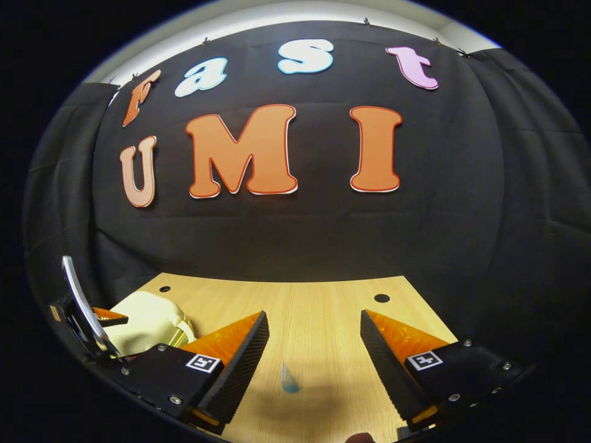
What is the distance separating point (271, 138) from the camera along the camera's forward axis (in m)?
0.51

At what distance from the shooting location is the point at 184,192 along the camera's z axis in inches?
23.15

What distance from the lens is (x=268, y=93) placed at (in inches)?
18.11

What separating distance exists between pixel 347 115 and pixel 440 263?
2.287 ft

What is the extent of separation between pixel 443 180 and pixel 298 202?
486mm

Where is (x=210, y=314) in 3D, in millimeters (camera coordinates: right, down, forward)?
(-276, 332, 525)

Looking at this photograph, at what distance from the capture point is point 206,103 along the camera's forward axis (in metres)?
0.48

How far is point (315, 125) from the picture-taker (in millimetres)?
487

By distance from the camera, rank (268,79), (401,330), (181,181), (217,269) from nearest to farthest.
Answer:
(401,330) → (268,79) → (181,181) → (217,269)

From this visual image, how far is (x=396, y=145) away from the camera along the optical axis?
485 mm

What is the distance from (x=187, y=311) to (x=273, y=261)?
1.224ft

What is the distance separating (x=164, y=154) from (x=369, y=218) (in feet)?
2.41

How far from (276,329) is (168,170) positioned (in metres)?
0.66

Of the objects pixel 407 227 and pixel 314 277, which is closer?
pixel 407 227

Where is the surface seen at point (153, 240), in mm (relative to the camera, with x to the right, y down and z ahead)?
(-605, 83, 678)

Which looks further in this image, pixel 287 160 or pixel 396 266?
pixel 396 266

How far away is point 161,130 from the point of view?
0.51 m

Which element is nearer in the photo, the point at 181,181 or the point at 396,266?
the point at 181,181

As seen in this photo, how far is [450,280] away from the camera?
0.60 m

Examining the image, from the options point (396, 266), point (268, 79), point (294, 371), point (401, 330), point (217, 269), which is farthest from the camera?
point (217, 269)

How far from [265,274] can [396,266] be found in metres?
0.48

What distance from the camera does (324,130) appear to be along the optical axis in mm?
490

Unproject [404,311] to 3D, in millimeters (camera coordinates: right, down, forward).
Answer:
(318, 303, 465)
